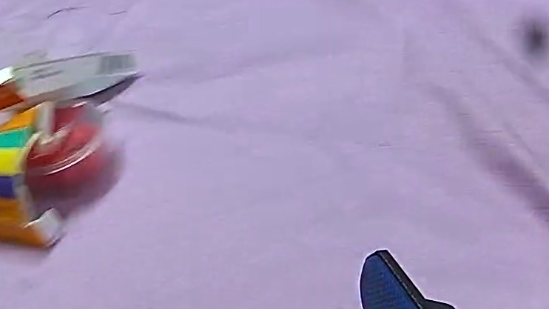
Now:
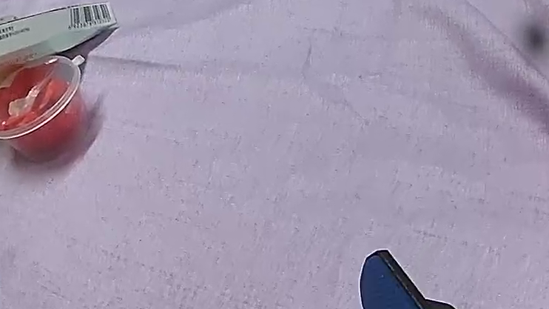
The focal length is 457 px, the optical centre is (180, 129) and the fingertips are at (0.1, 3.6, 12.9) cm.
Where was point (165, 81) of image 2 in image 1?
[188, 133]
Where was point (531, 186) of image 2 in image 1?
[515, 253]
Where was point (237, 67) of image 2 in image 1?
[256, 126]
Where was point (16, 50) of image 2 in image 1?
[48, 91]
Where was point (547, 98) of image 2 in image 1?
[534, 177]
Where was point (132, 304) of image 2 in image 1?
out of view
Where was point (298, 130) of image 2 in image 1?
[310, 190]
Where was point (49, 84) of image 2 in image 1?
[78, 127]
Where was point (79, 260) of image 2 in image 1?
[97, 294]
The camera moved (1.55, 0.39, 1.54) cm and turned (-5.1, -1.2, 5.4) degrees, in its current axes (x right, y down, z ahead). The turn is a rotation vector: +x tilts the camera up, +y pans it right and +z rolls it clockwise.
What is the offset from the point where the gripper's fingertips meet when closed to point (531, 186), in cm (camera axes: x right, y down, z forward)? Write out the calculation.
Same point in image 1: (515, 253)
Lens distortion: too large to triangulate
Depth ≈ 13.1 cm
Right of the camera ≈ 13.0 cm
Down from the camera ≈ 2.1 cm
Offset = (right, down, depth) - fingertips = (13.0, 2.1, 13.1) - (0.1, 3.6, 12.9) = (12.9, -1.5, 0.2) cm
If I closed now, would that point be between the fingertips? no
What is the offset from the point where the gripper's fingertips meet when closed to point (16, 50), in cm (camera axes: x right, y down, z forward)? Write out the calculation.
Same point in image 1: (48, 91)
Lens distortion: too large to triangulate
Depth ≈ 21.8 cm
Right of the camera ≈ -8.3 cm
Down from the camera ≈ -4.0 cm
Offset = (right, down, depth) - fingertips = (-8.3, -4.0, 21.8) - (0.1, 3.6, 12.9) = (-8.4, -7.6, 8.9) cm
If I closed now, would that point be between the fingertips? no
